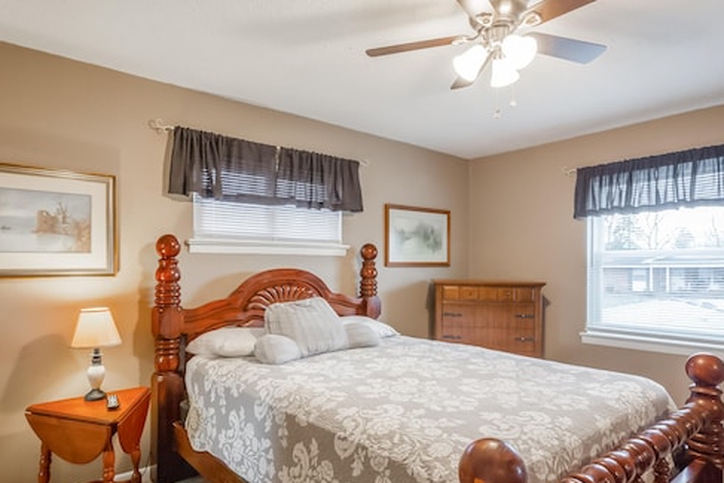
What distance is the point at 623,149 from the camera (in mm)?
3687

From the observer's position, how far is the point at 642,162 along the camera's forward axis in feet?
11.5

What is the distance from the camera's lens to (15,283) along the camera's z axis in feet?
7.58

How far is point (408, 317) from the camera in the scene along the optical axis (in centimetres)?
413

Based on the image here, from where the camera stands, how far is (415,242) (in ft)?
13.9

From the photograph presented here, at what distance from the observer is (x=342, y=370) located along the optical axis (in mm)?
2267

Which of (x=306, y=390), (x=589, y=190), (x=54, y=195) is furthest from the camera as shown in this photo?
(x=589, y=190)

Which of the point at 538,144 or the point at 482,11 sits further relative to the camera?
the point at 538,144

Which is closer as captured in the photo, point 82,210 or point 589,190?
point 82,210

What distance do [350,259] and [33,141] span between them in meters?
2.23

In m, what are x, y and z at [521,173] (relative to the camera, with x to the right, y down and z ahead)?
(1.50, -0.64, 4.34)

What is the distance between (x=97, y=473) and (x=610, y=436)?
2.68 meters

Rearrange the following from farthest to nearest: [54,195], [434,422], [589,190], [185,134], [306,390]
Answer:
1. [589,190]
2. [185,134]
3. [54,195]
4. [306,390]
5. [434,422]

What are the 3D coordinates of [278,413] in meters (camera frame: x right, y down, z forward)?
(-0.34, 0.71, 1.79)

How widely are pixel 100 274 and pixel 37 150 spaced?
724 millimetres

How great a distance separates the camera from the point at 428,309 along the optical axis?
4308 millimetres

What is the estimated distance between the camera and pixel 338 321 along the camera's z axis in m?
2.91

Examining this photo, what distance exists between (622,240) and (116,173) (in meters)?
3.74

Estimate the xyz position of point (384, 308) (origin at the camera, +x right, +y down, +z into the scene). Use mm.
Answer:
(195, 599, 3951)

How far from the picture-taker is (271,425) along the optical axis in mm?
1808

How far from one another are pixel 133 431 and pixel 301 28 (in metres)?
2.16

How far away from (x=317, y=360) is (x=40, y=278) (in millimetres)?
1549

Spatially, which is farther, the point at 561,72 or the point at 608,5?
the point at 561,72
